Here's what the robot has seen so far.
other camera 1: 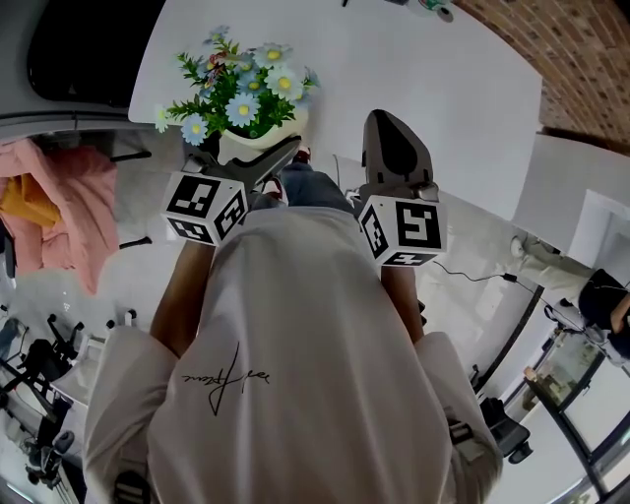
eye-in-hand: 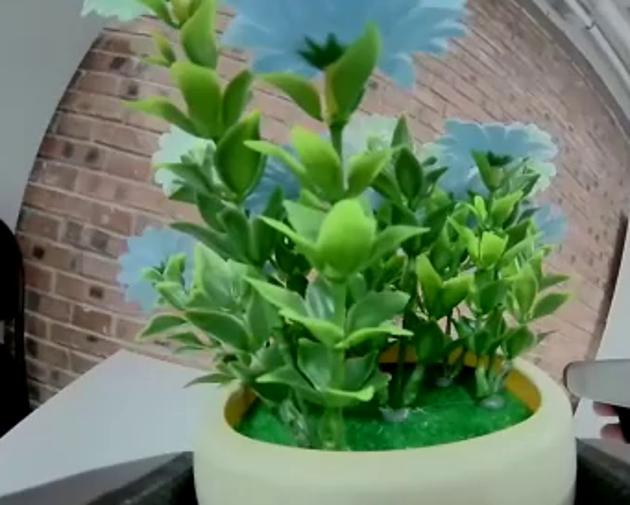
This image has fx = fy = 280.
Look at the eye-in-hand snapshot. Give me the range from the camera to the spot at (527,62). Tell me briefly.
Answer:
Depth: 80.5 centimeters.
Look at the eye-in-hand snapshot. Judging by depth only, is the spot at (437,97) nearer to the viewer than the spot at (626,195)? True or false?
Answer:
True.
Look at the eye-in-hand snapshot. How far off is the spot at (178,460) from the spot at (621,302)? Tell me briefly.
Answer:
Straight line: 157.4 centimeters.
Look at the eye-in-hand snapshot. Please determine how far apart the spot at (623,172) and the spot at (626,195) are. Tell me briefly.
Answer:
Estimated: 12.4 centimeters.
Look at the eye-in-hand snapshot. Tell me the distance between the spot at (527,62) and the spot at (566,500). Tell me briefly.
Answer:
That's roughly 134.0 centimeters.
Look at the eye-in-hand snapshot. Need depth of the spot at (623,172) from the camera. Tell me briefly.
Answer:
It's about 92.5 centimeters away.
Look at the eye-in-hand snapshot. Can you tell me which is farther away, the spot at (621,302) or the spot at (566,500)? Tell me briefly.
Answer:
The spot at (621,302), by depth.
